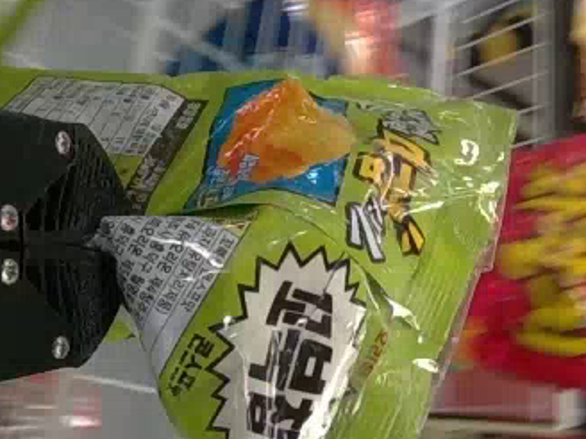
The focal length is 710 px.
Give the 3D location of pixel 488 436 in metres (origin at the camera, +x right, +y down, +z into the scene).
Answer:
(0.099, 0.111, 0.347)

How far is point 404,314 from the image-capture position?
15.0 cm

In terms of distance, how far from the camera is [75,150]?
5.88 inches

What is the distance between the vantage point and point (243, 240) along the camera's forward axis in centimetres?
14.3

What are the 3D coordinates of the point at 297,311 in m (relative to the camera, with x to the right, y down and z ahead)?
(0.001, 0.018, 0.141)

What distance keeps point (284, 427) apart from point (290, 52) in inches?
16.35

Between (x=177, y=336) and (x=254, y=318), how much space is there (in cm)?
1.5

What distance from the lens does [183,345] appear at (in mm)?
139

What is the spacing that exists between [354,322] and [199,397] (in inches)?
1.35

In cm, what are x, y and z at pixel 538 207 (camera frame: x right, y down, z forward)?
(13.5, -0.6, 37.8)

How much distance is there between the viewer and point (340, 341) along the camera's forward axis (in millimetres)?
143

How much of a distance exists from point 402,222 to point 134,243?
5.7 centimetres

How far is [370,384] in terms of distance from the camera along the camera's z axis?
14.4 cm

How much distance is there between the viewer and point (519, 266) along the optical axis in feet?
1.201

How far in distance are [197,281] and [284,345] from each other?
2.2 cm

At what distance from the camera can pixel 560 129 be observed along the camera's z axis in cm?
112.5

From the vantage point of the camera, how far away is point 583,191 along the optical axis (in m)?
0.377
